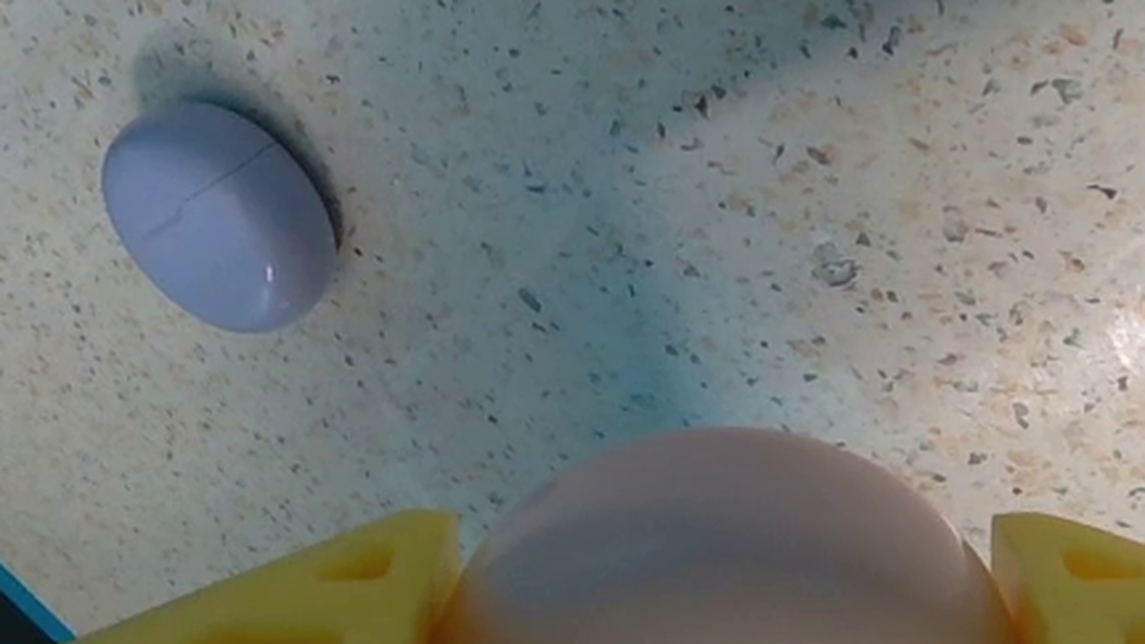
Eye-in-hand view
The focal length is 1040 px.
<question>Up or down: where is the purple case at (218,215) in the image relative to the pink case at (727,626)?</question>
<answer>up</answer>
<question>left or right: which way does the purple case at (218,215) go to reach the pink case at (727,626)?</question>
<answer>right</answer>
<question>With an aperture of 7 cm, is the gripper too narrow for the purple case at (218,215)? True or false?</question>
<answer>false</answer>
